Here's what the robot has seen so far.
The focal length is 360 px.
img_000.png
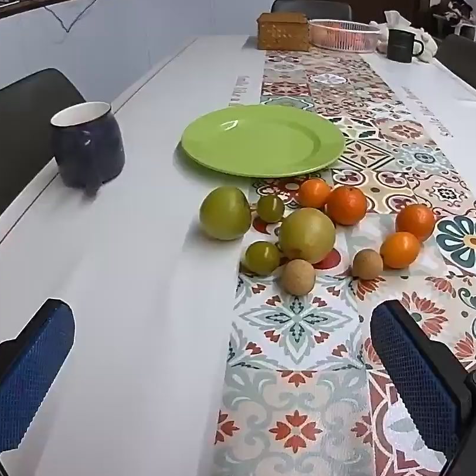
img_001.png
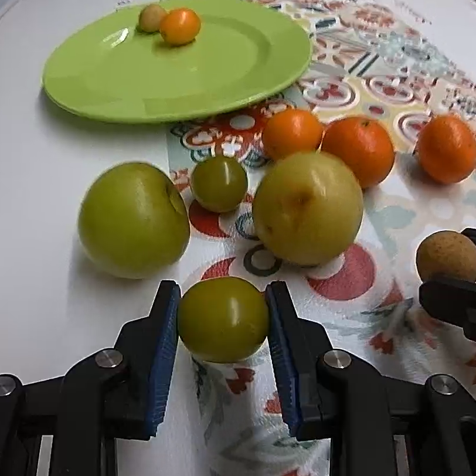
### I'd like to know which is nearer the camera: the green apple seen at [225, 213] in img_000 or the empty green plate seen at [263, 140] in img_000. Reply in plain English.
Looks like the green apple.

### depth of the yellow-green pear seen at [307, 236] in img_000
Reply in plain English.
It's roughly 28.2 centimeters from the lens.

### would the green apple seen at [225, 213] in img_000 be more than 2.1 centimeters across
yes

